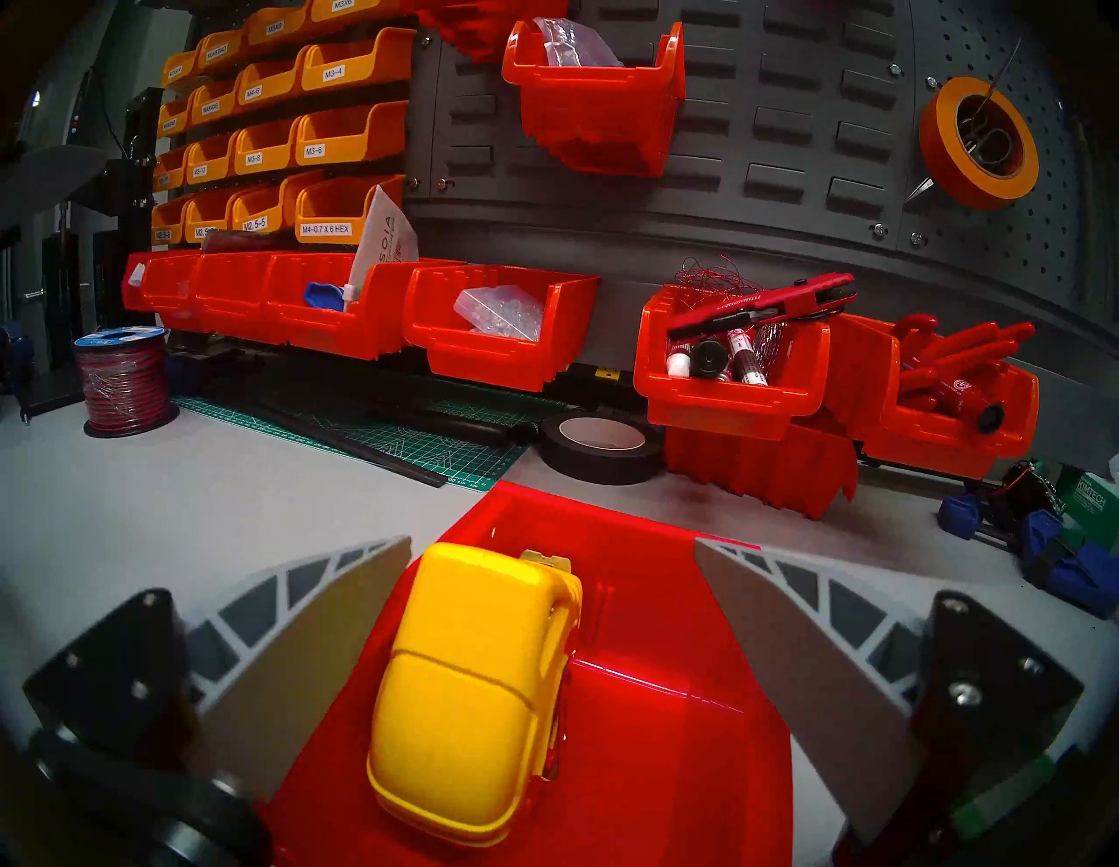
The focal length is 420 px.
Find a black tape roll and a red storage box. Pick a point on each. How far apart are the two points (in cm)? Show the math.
Black tape roll: at (588, 447), depth ≈ 35.4 cm
Red storage box: at (460, 353), depth ≈ 27.2 cm
Offset in the image plane ≈ 11.0 cm
Depth offset = 35.4 - 27.2 = 8.2 cm
Distance = sqrt(offset in the image plane^2 + depth offset^2) = sqrt(11.0^2 + 8.2^2) = 13.7 cm
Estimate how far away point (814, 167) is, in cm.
32.5
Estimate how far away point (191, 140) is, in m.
0.440
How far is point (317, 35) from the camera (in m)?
0.361
